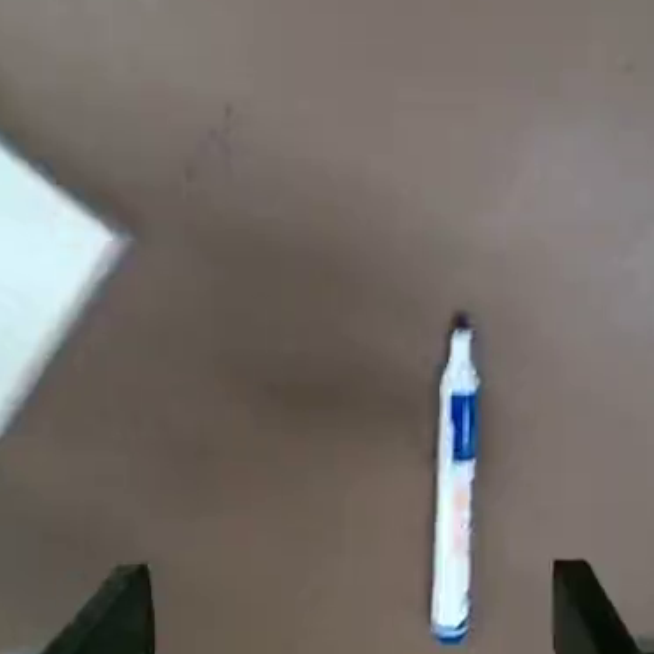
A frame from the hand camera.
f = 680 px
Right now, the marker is 12 centimetres from the gripper tips.
